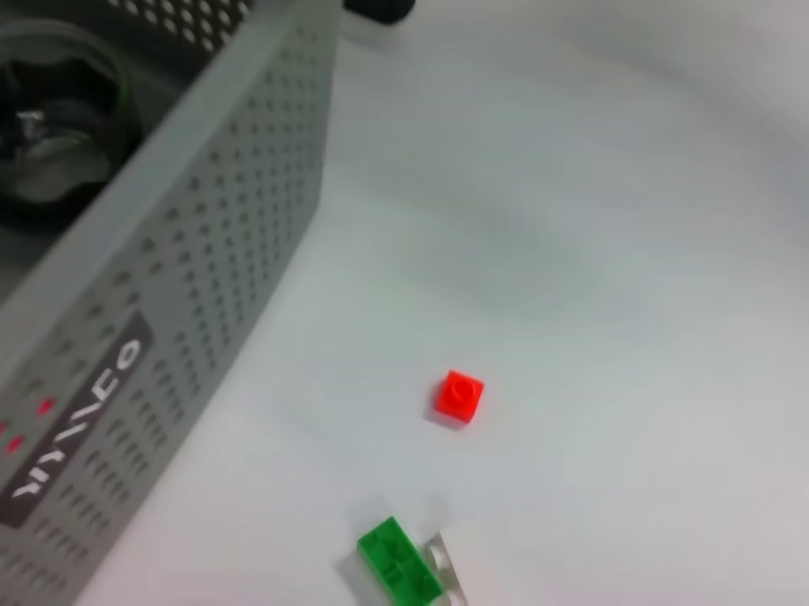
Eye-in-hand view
### Looking at the picture, what's the actual width of the red block at pixel (458, 395), in mm?
It's about 17 mm across.

### What depth would a depth sensor at the camera report for the green block at pixel (401, 558), in mm?
Its depth is about 274 mm.

